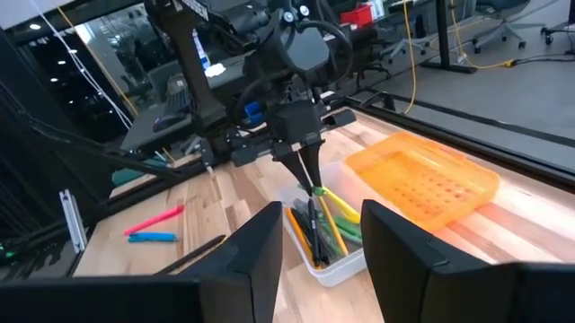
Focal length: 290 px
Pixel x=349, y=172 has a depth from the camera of 48.2 cm.
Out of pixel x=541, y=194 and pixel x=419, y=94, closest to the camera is pixel x=541, y=194.
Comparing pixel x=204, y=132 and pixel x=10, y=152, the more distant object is pixel x=10, y=152.
